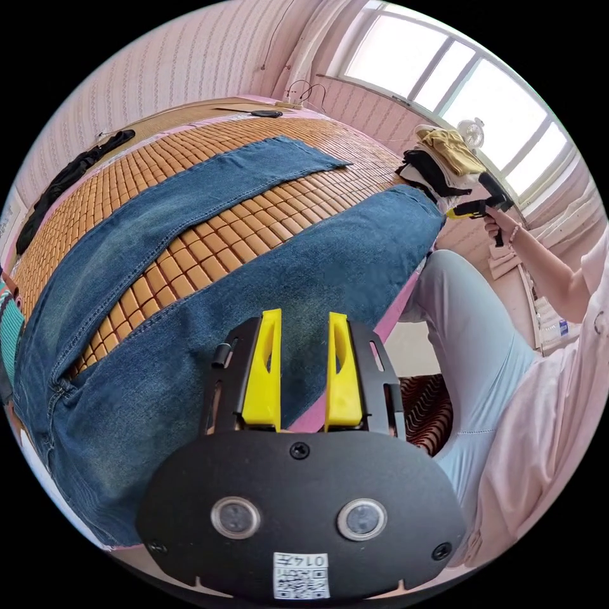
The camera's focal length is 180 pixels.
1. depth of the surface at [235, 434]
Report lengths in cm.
4.9
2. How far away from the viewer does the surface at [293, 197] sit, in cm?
36.1
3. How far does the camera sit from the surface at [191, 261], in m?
0.241
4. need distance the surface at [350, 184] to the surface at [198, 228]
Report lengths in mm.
453
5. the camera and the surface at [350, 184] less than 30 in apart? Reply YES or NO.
YES
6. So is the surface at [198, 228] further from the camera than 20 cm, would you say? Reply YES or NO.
YES
